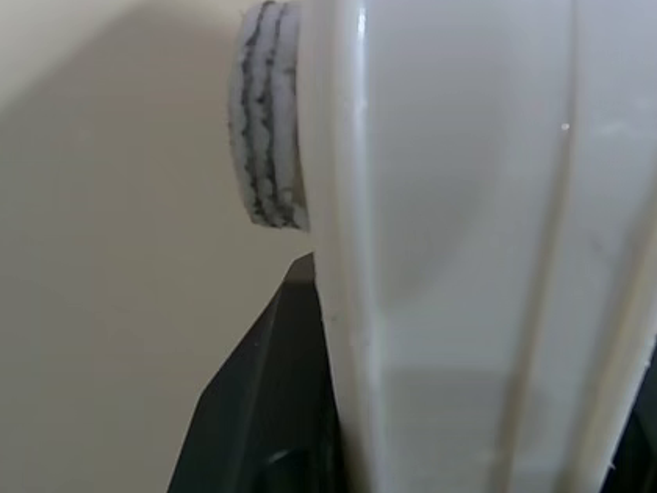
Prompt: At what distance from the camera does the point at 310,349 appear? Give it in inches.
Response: 2.7 in

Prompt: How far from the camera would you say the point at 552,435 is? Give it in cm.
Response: 5.8 cm

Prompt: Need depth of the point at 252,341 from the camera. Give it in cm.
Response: 7.2 cm

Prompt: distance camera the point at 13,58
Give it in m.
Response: 0.156 m

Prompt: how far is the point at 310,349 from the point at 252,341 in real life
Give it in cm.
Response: 0.8 cm

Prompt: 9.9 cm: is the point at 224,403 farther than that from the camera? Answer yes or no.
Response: No

